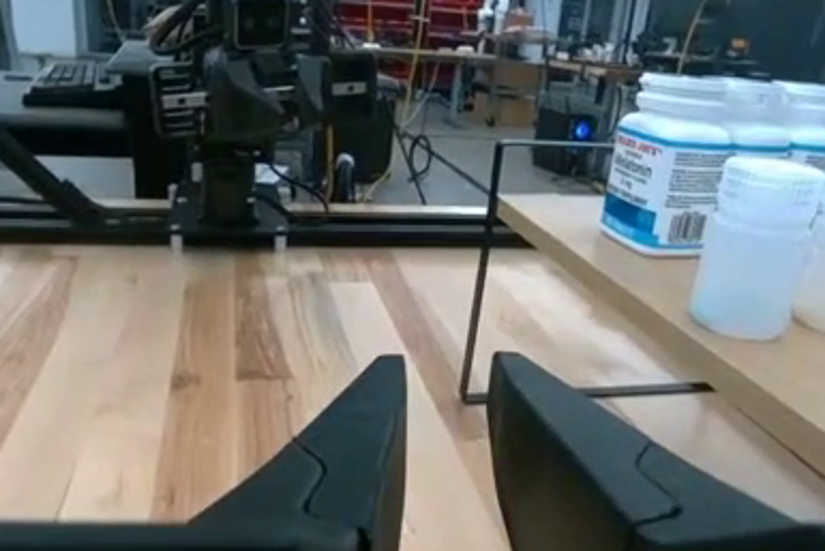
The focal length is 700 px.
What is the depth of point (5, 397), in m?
0.44
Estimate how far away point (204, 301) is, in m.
0.60
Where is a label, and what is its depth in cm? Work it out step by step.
Location: (667, 174)
Edge pixels: (655, 248), (673, 142)
Span in the image = sqrt((673 - 655)**2 + (248 - 142)**2) = 108 px
True span ~ 5.0 cm
Distance from the camera = focal length * true span / span in the image = 700 * 5.0 / 108 = 32.4 cm
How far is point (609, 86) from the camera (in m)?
3.84
